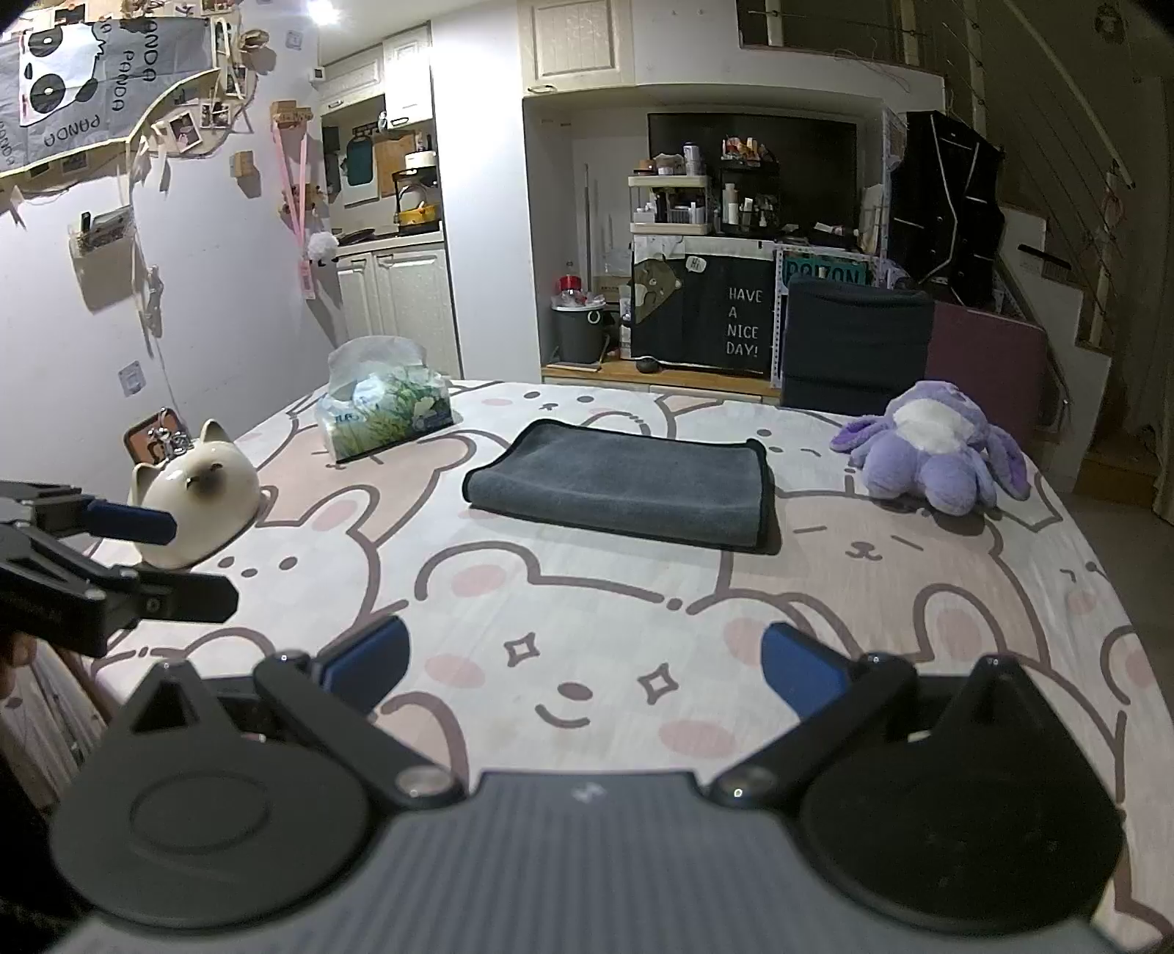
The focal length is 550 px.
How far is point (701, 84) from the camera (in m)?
1.59
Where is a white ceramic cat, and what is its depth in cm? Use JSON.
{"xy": [210, 488], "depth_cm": 49.0}
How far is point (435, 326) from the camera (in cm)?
255.2
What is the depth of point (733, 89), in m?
1.63
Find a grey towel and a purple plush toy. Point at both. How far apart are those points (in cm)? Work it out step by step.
Grey towel: at (706, 494), depth ≈ 53.1 cm
Purple plush toy: at (927, 445), depth ≈ 49.4 cm
Offset in the image plane ≈ 24.5 cm
Depth offset = 53.1 − 49.4 = 3.7 cm
Straight-line distance = √(offset in the image plane² + depth offset²) = √(24.5² + 3.7²) = 24.8 cm
